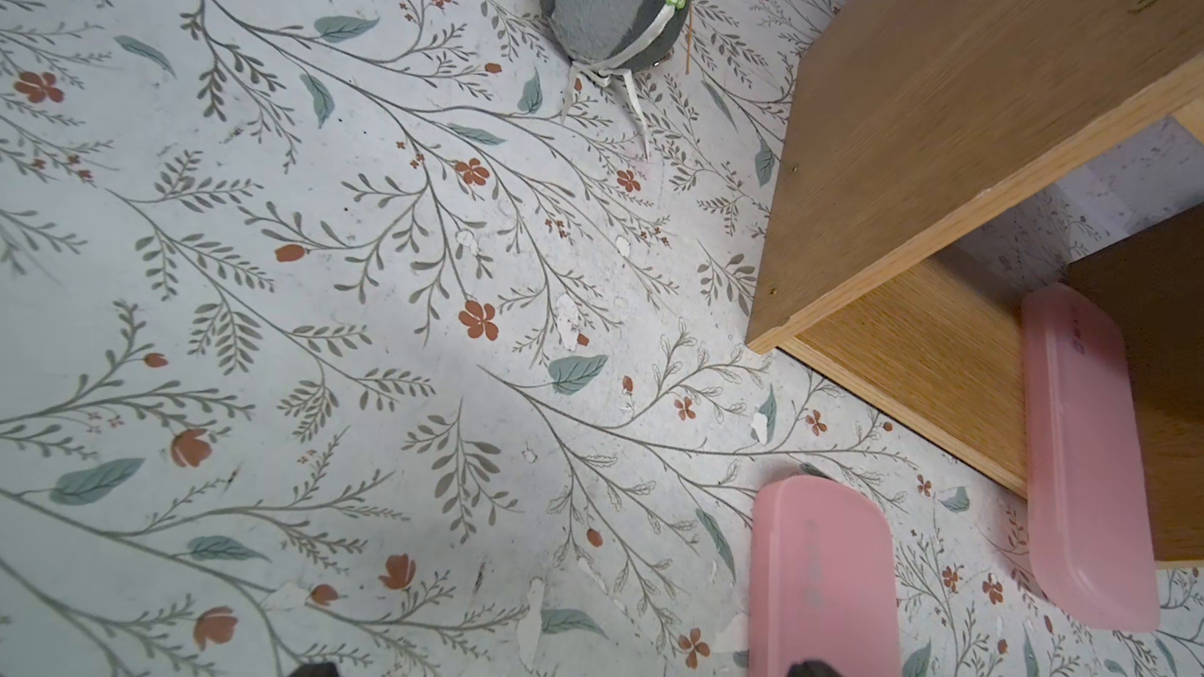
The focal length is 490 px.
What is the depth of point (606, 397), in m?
0.23
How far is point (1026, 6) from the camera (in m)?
0.18
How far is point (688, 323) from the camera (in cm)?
26.1
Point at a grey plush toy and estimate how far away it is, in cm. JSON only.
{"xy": [617, 17], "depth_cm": 24.4}
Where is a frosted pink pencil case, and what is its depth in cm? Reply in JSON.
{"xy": [1091, 534], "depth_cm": 27.1}
